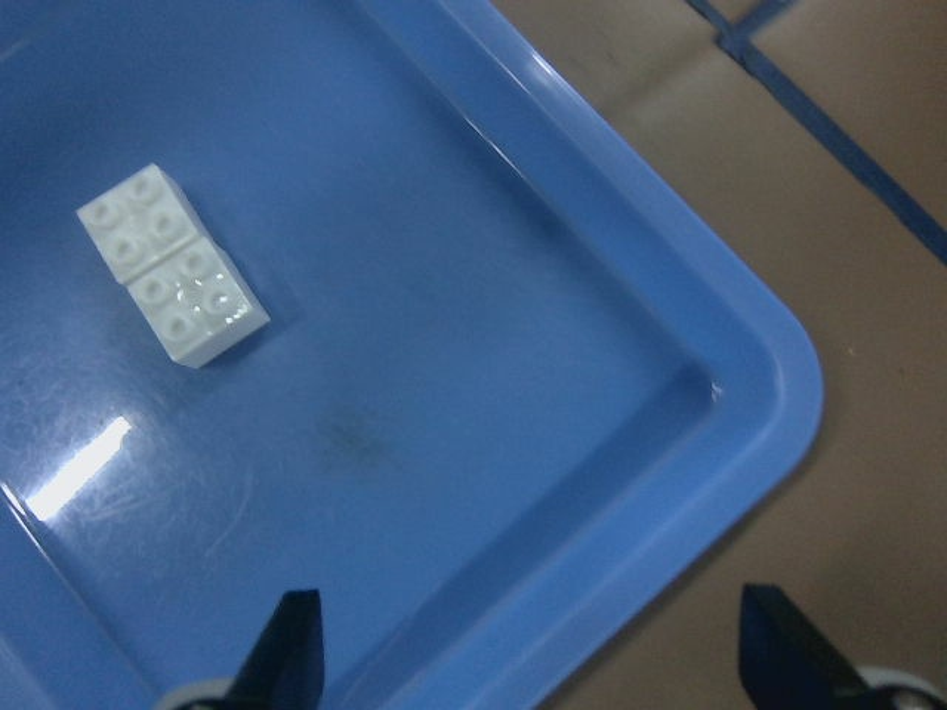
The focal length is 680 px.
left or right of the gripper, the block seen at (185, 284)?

left

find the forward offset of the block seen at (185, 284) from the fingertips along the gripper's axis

8.2 cm

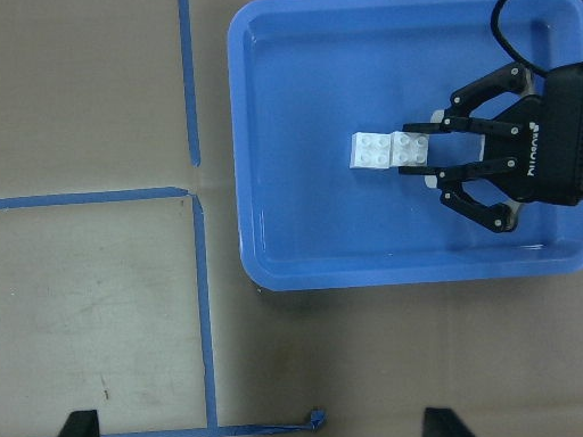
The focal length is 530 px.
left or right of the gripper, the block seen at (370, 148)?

right

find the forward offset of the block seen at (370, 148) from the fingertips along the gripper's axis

33.9 cm

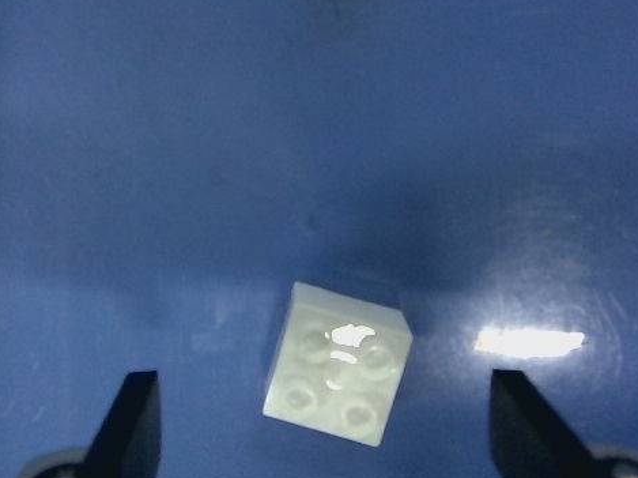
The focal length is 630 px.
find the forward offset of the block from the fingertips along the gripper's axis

0.7 cm

